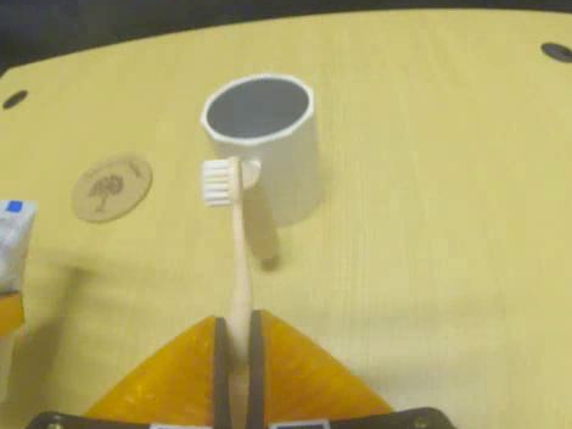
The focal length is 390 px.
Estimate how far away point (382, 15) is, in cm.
56.3
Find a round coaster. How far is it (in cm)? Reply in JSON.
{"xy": [112, 185], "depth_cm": 38.4}
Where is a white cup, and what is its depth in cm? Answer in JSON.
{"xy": [258, 112], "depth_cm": 31.5}
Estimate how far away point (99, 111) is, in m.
0.518
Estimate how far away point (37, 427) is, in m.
0.061
